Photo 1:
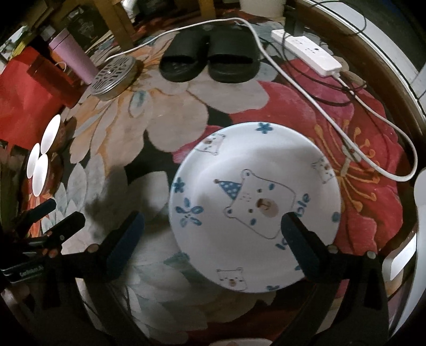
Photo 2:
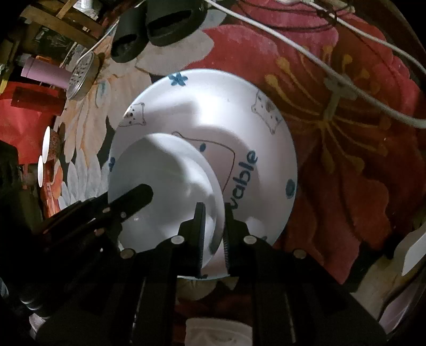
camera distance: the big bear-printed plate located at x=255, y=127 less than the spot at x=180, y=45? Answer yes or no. Yes
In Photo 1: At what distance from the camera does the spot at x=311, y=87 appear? Around 245 millimeters.
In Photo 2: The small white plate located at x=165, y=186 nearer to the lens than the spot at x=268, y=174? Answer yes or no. No
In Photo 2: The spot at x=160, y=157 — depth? 132 millimeters, roughly.
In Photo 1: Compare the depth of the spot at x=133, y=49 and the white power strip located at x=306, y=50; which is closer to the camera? Going with the white power strip located at x=306, y=50.
